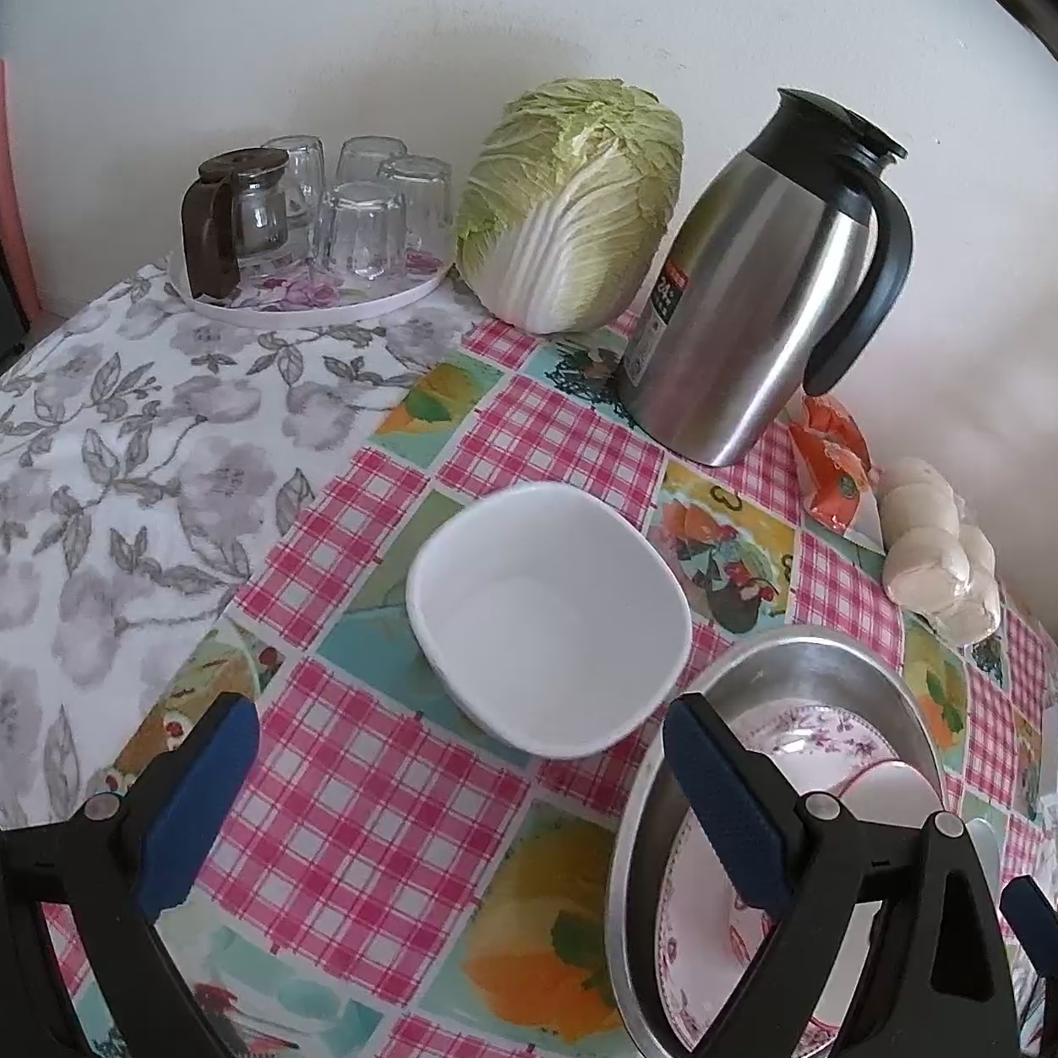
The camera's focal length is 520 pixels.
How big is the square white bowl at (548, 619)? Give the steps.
Real span ≈ 11.2 cm
Edge pixels: (463, 508), (636, 728)
Span in the image = √((636 − 463)² + (728 − 508)²) = 280 px
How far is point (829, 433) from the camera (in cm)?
35.1
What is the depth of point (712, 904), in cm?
17.0
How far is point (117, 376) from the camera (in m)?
0.311
